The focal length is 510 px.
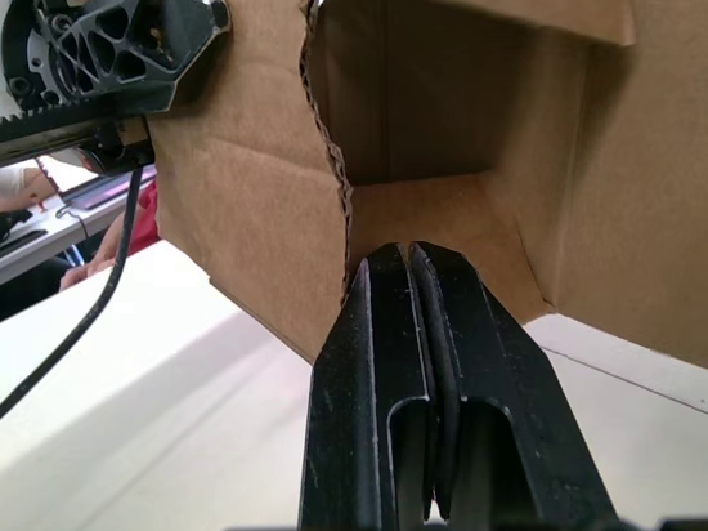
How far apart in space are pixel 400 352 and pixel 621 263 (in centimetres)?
5.2

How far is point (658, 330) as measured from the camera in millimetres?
90

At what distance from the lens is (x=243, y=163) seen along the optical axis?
100 millimetres

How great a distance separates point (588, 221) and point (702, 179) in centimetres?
2.2

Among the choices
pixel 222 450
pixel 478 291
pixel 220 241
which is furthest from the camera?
pixel 222 450

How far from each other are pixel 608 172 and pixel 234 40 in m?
0.069

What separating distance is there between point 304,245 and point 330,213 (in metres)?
0.011

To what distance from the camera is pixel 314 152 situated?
3.23 inches

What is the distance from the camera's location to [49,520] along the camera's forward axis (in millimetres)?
297

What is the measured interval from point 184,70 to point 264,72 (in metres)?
0.019

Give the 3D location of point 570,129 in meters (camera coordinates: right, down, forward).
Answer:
(0.041, -0.025, 0.092)

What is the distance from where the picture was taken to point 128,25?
4.02 inches

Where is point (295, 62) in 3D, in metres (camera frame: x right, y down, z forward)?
(-0.009, -0.033, 0.080)

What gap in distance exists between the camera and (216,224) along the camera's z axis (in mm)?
117

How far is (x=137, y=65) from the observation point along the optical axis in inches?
4.21

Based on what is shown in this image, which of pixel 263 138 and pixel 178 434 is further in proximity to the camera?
pixel 178 434

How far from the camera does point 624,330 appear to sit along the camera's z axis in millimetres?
97

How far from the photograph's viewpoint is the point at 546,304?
11.5 cm

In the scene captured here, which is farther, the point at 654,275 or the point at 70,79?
the point at 70,79

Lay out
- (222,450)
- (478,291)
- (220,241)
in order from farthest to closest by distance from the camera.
(222,450) > (220,241) > (478,291)

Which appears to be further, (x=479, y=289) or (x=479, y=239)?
(x=479, y=239)

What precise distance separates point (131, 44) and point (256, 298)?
5.9 centimetres

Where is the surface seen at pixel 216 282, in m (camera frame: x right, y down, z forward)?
(-0.034, 0.004, 0.126)
